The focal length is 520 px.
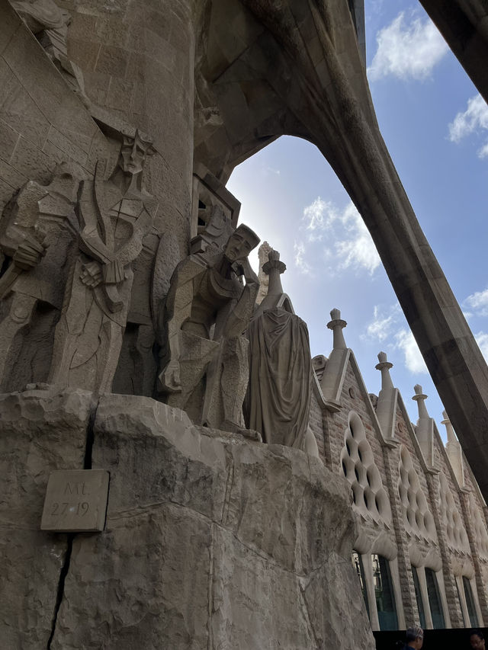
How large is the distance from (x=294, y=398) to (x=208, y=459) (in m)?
2.08

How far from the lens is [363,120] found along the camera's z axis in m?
7.81

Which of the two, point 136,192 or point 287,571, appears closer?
point 287,571

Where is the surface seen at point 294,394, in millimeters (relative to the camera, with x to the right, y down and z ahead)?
(406, 555, 4172)

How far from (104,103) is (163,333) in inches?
99.5

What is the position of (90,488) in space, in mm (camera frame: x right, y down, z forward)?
(-580, 619, 1968)

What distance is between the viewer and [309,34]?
805cm

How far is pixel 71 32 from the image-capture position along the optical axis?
5027 millimetres

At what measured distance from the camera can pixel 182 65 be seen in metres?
5.71

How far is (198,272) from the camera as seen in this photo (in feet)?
12.0

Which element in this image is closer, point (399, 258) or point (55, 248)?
point (55, 248)

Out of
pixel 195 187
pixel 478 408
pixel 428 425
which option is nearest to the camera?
pixel 478 408

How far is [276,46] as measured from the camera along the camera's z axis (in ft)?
27.5

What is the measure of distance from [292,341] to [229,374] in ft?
3.35

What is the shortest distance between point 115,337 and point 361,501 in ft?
32.5

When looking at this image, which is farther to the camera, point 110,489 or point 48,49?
point 48,49

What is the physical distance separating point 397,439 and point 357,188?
8.81 meters

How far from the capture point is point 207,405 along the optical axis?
329 cm

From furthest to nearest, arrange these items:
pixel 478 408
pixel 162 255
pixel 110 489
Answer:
pixel 478 408, pixel 162 255, pixel 110 489

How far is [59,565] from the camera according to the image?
1871 mm

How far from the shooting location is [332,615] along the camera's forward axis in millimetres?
2287

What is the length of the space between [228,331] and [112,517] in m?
1.80

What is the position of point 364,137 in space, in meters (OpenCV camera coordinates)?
(1.78, -2.77, 7.69)
